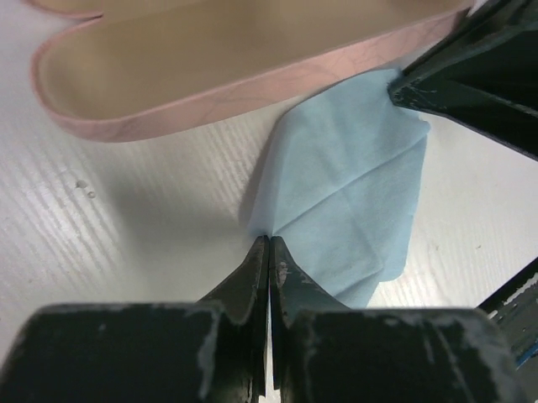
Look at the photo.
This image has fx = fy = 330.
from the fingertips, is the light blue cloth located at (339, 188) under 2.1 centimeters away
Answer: No
